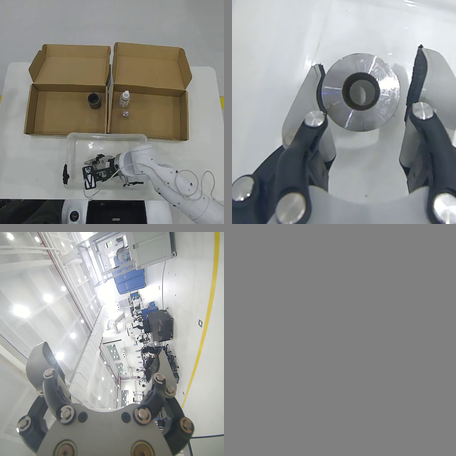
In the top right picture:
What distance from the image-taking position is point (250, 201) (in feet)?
0.252

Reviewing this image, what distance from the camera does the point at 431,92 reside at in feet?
0.312

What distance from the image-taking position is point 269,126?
160mm

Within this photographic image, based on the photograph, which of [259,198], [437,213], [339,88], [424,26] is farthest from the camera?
[424,26]

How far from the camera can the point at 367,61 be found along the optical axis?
10.0cm

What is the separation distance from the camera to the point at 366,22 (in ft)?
0.480

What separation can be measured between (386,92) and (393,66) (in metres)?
0.056

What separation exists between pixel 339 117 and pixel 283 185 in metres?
0.039

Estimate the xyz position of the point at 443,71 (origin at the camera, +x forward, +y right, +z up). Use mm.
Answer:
(97, 49, 19)

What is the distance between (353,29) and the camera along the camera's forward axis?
5.83 inches

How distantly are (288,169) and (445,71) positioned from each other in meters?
0.081

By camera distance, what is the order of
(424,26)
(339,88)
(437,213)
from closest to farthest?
(437,213), (339,88), (424,26)

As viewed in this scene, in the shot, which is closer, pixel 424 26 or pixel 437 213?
pixel 437 213

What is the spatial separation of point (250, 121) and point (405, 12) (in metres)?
0.135

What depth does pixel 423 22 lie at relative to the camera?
141 millimetres

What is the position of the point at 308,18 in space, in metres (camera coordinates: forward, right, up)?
(0.150, -0.028, 0.069)

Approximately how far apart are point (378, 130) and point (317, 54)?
0.070 meters

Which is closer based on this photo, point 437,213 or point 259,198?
point 437,213

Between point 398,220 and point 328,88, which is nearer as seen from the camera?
point 398,220

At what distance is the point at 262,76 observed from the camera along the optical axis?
0.155m

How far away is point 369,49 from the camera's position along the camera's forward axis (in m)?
0.148

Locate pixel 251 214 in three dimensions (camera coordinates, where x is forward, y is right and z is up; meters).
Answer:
(0.075, -0.028, -0.031)

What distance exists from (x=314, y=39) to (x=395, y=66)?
2.51 inches
